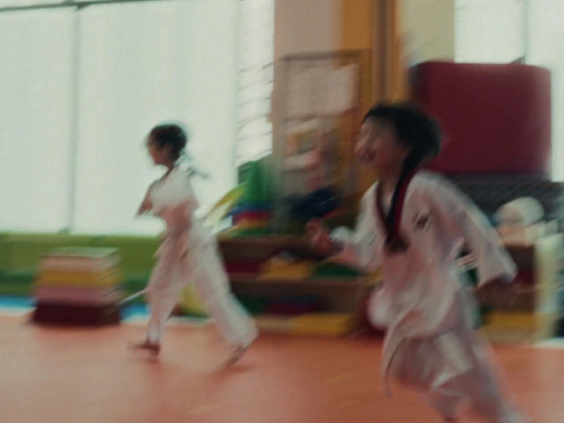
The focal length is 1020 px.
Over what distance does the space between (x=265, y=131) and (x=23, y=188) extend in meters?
3.16

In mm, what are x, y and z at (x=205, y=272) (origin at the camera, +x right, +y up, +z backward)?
(-423, -338, -5659)

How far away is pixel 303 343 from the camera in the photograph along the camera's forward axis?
6.69 metres

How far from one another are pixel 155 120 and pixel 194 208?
13.0 feet

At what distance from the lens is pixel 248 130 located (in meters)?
8.65

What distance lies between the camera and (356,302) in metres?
7.24

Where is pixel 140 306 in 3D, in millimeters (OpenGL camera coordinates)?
(-1214, -818, -8816)

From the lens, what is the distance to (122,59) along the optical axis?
9709 millimetres

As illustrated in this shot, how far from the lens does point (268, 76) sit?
835cm

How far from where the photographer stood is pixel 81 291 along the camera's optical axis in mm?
7699

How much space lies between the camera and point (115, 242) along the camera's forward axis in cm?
943

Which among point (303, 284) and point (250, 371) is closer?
point (250, 371)

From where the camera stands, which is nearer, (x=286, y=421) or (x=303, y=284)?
(x=286, y=421)

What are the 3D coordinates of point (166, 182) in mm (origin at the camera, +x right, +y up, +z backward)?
(-635, 158, -5640)

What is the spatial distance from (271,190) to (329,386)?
309 centimetres

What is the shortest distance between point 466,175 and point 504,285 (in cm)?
107

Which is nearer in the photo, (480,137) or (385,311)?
(385,311)

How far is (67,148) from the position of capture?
9987 mm

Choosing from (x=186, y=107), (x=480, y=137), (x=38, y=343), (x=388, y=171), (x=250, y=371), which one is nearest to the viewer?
(x=388, y=171)

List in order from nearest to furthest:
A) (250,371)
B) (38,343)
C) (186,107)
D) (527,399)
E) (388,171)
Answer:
(388,171) → (527,399) → (250,371) → (38,343) → (186,107)

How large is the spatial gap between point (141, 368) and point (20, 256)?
15.9 feet

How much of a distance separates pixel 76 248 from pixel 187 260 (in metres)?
3.07

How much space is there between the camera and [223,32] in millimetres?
9241
